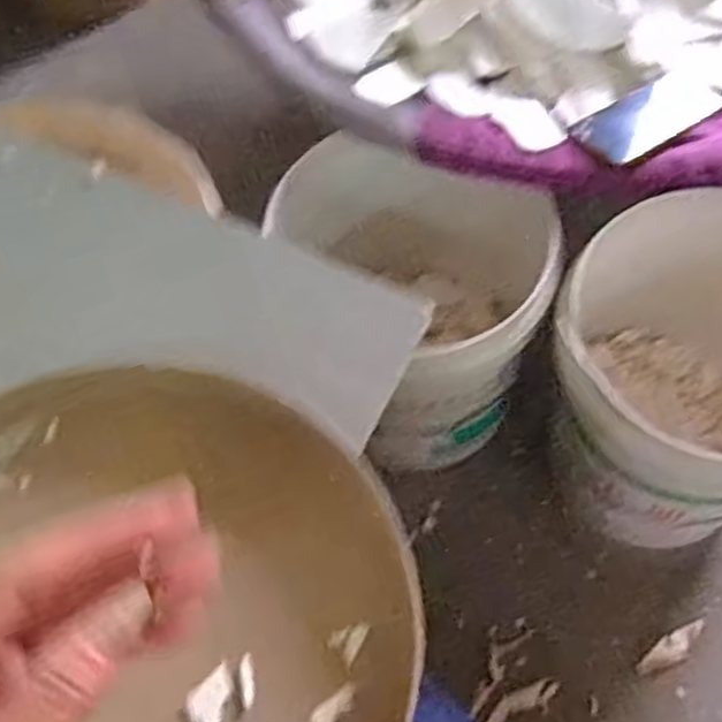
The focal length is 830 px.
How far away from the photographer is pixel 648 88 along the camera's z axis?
2.721 ft

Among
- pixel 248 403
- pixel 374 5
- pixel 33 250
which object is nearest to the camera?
pixel 248 403

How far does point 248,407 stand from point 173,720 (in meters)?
0.174

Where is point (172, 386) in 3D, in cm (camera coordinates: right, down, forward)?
(-11.2, 1.5, 51.0)

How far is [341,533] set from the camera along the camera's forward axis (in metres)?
0.482

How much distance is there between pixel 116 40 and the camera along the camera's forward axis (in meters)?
1.534

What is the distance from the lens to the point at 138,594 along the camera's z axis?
249 mm

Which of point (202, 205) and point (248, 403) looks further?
point (202, 205)

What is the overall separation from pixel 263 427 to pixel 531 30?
0.586m

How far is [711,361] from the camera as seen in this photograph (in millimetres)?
1016

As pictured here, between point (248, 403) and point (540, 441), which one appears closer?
point (248, 403)

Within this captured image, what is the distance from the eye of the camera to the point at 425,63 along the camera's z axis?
89.2 centimetres

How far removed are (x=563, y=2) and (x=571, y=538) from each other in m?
0.599

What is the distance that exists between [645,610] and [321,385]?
587 millimetres

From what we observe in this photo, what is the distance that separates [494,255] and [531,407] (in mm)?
201

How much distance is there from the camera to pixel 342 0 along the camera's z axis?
37.36 inches

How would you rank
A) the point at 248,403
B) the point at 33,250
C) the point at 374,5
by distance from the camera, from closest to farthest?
the point at 248,403 < the point at 33,250 < the point at 374,5

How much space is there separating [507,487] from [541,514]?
0.051m

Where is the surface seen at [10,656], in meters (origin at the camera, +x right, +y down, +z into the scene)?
(-0.103, 0.087, 0.254)

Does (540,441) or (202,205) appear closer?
(202,205)

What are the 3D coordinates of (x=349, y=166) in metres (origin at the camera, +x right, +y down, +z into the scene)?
(-0.012, -0.250, 1.069)

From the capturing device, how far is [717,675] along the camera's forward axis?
90.2 cm

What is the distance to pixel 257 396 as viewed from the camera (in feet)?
1.649
